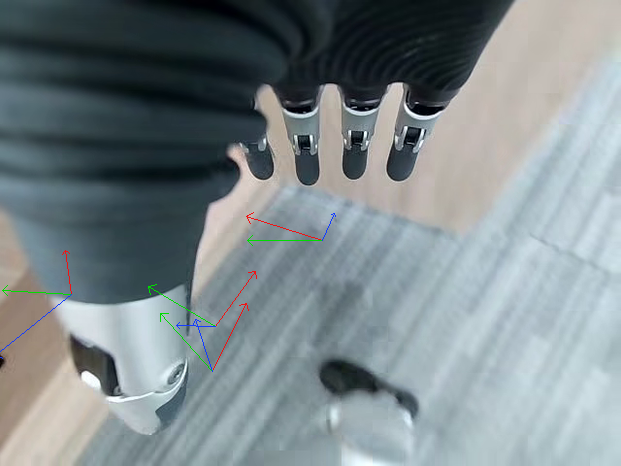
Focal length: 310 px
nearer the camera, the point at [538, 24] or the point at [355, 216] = The point at [538, 24]
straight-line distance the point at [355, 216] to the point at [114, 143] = 64.7 centimetres
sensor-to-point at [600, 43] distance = 21.1 centimetres
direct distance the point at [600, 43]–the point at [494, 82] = 7.5 centimetres
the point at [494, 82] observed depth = 27.5 centimetres
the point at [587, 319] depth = 54.5 centimetres
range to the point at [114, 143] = 4.3 centimetres
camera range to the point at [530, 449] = 50.5 centimetres
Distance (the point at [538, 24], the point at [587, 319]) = 56.2 centimetres
